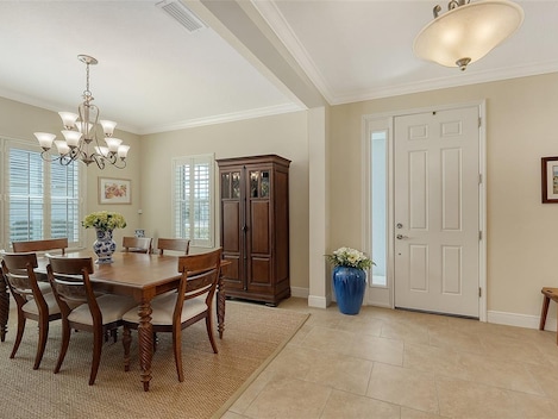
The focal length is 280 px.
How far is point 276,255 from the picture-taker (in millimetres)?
3673

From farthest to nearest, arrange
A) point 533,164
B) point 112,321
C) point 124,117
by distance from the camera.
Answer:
point 124,117, point 533,164, point 112,321

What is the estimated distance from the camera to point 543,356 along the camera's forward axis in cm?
220

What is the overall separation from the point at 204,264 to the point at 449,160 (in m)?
2.79

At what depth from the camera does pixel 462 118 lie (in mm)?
2980

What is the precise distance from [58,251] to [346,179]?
3740 mm

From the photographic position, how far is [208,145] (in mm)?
4673

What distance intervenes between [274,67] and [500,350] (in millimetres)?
3145

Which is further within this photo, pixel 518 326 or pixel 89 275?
pixel 518 326

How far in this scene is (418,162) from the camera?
3.19 m

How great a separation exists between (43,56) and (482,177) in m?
4.55

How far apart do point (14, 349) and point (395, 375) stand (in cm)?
304

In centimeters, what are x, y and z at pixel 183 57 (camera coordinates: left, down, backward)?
(90, -146, -278)

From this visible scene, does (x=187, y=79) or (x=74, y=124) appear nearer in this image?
(x=74, y=124)

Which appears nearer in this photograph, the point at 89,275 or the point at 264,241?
the point at 89,275

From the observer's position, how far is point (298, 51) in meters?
2.55

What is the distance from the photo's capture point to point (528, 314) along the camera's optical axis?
2.72 meters

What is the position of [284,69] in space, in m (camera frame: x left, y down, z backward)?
(-0.07, -1.27, -2.57)

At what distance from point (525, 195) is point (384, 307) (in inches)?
75.7

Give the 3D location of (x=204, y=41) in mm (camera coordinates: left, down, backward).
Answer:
(634, -1456, -2490)

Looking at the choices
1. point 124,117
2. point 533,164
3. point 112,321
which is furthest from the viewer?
point 124,117

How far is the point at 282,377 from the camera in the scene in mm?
2073

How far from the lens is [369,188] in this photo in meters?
3.43
